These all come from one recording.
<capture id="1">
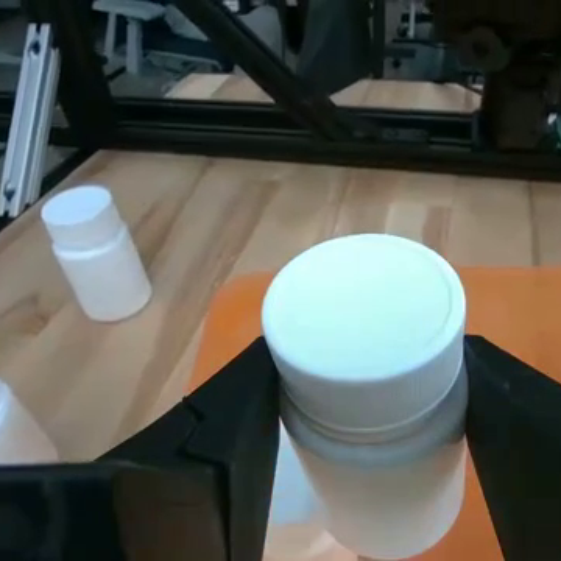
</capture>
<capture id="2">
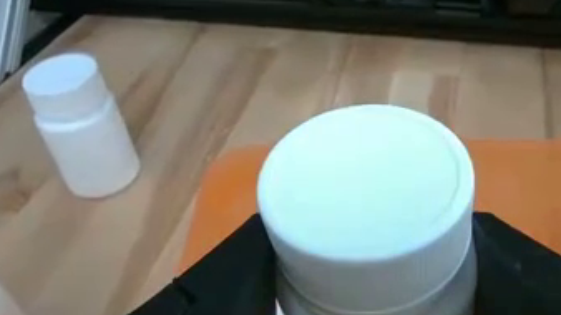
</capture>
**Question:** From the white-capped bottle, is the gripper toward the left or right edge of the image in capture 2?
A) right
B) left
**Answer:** A) right

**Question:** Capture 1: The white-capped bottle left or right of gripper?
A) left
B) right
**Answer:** A) left

